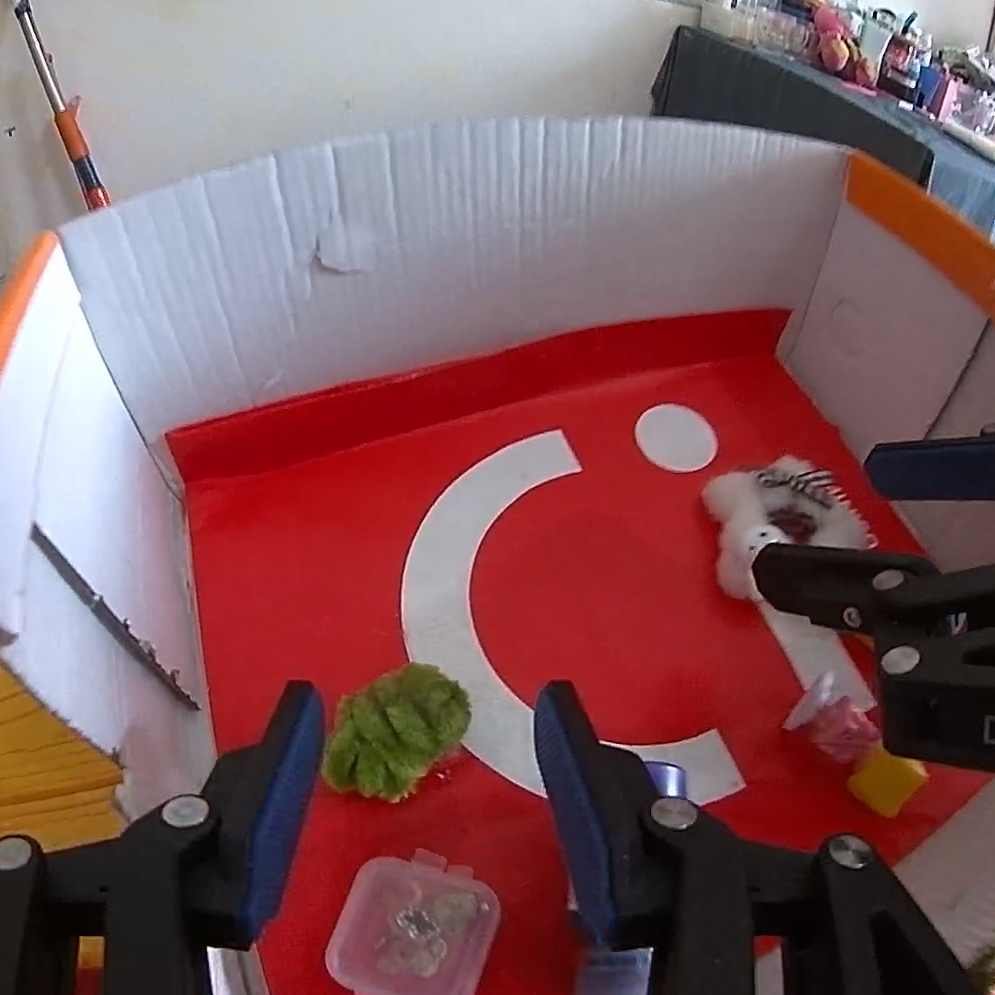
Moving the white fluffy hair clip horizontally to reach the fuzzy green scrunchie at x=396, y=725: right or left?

Left.

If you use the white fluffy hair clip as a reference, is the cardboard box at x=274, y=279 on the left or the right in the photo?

Left.

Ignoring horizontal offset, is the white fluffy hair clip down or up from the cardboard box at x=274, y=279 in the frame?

Down.

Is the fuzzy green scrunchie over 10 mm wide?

Yes.

